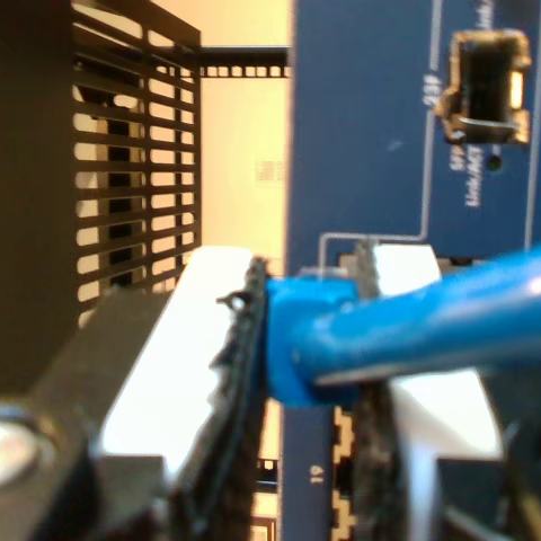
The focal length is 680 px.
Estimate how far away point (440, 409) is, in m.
0.070
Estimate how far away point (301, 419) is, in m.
0.114
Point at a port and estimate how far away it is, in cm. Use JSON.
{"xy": [481, 109], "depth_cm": 10.4}
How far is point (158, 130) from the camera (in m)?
0.449
